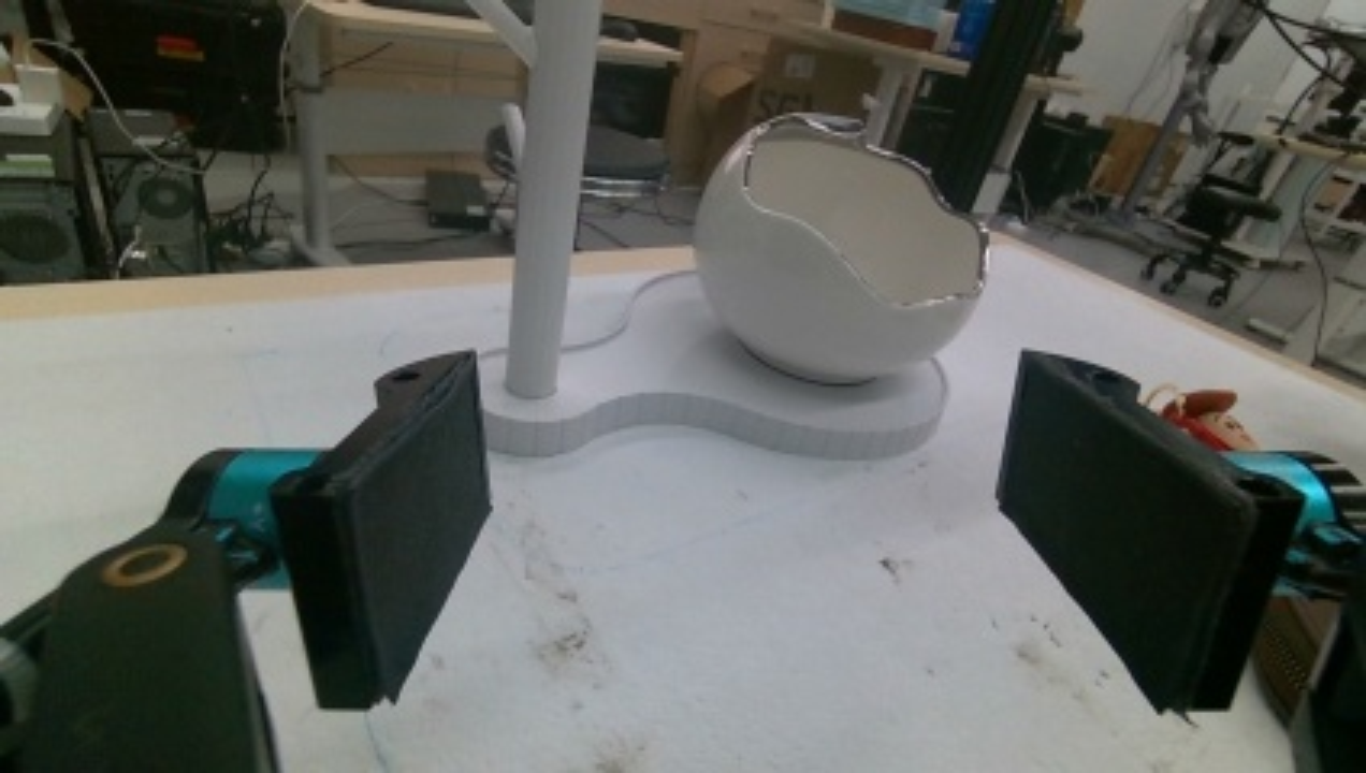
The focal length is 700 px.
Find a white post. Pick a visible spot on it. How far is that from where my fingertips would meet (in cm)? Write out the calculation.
Where the fingertips would meet: at (743, 432), depth ~ 11.4 cm
White post: at (533, 307), depth ~ 25.5 cm
Forward = object depth - fingertip depth = 25.5 - 11.4 = 14.1 cm
Right of the fingertips ~ -6.4 cm
Down from the fingertips ~ -3.6 cm
Straight-line distance = sqrt(forward**2 + right**2 + down**2) = sqrt(14.1**2 + (-6.4)**2 + (-3.6)**2) = 15.9 cm
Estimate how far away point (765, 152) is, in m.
0.334
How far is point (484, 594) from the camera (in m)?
0.206
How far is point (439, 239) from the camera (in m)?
2.027
